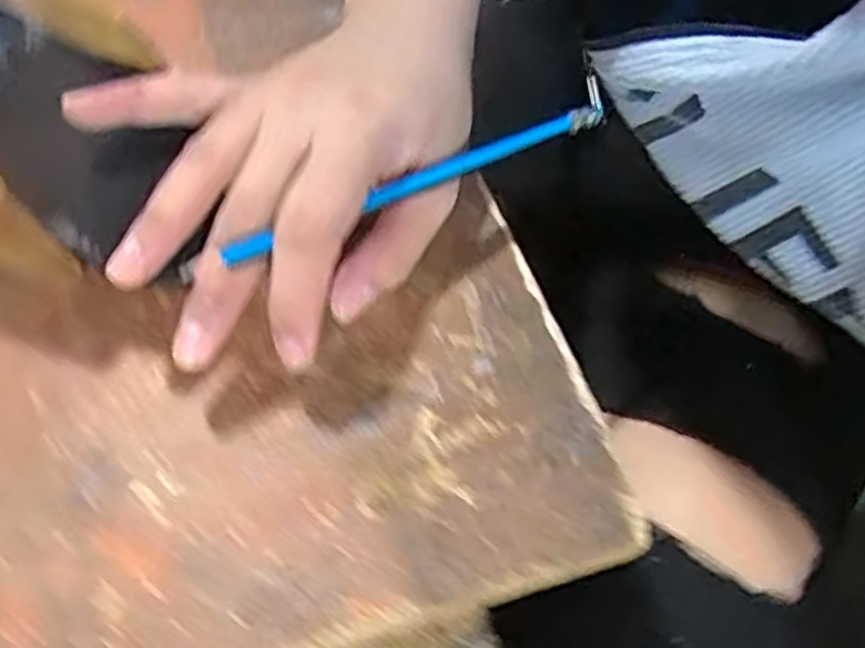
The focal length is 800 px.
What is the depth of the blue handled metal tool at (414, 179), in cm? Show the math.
Edge pixels: (227, 266), (598, 89)
True size across the line of sight ≈ 14.2 cm
Size in pixels = sqrt((598 - 227)^2 + (266 - 89)^2) = 411 px
Depth = focal length * true size / size in pixels = 800 * 14.2 / 411 = 27.6 cm
